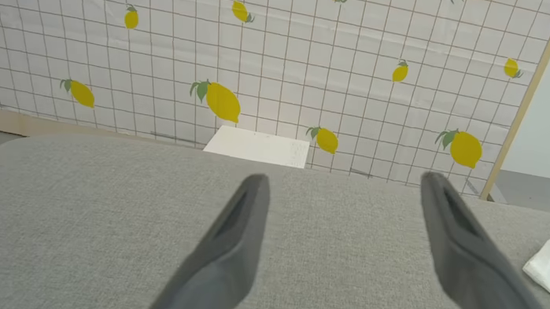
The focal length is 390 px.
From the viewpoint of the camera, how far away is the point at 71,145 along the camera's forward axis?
1.396 feet

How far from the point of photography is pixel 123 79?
929 mm

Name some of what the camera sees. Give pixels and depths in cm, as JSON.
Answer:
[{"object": "wall panel", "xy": [267, 31], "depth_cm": 81.8}]

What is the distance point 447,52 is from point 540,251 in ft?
1.849

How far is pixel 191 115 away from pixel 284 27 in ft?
1.001

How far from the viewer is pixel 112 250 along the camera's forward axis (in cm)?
29.0

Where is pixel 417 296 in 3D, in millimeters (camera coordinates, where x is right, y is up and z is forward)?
(102, -103, 268)

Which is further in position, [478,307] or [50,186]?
[50,186]

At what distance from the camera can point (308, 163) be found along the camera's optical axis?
3.095ft

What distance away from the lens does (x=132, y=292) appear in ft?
0.847

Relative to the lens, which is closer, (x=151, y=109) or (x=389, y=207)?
(x=389, y=207)

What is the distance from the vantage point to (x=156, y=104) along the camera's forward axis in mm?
947

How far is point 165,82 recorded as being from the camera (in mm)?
917

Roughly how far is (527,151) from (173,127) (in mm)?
940

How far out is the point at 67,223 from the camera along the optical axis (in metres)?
0.313

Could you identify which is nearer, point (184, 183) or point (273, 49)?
point (184, 183)

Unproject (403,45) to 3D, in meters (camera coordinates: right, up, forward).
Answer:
(0.263, 0.228, 0.777)

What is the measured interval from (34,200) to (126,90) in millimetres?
652
